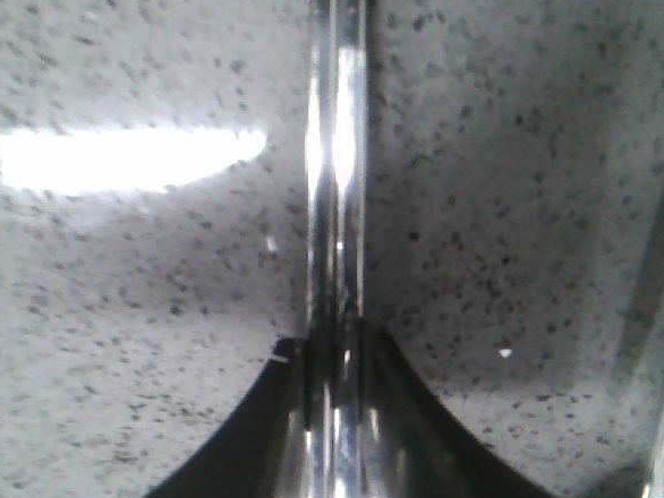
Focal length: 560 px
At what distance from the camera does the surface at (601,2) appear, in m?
0.100 m from the camera.

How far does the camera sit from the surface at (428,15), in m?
I'd say 0.100 m.

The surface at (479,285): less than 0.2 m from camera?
yep

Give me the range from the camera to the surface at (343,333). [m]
It's 0.125 m away.

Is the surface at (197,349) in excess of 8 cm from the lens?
yep

